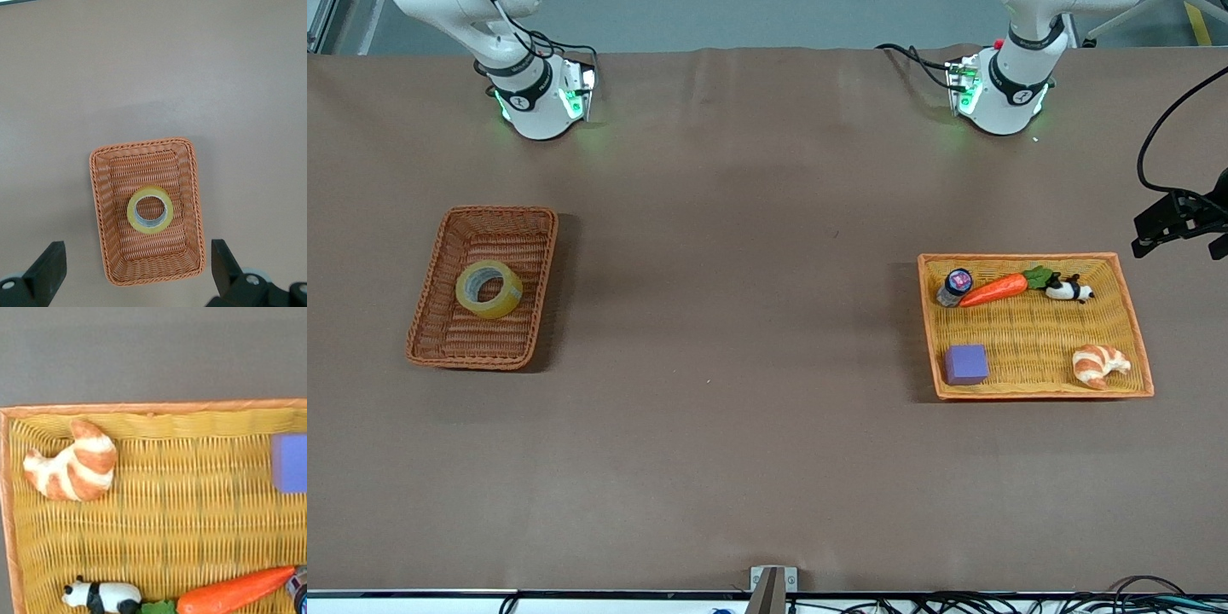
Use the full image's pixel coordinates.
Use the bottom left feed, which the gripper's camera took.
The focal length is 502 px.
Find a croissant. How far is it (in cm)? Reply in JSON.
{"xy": [72, 461], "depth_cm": 53.7}
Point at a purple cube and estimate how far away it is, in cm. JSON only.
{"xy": [306, 461], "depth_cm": 52.4}
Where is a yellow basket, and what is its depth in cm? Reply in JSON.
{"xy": [187, 521], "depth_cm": 59.2}
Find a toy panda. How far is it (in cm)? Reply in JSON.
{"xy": [98, 597], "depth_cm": 56.8}
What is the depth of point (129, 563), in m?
0.596
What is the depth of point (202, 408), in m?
0.522
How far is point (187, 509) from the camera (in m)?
0.591
